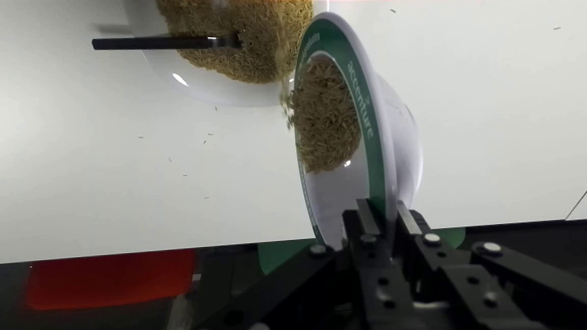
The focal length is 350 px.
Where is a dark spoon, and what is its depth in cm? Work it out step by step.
Position in the image: (149, 43)
Edge pixels: (92, 44), (242, 40)
Span in the image = sqrt((242 - 92)^2 + (44 - 40)^2) = 150 px
Physical span: about 15.4 cm
Depth = focal length * physical span / span in the image = 350 * 15.4 / 150 = 35.9 cm
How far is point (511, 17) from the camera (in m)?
0.400
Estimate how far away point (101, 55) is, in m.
0.423
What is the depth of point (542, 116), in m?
0.511
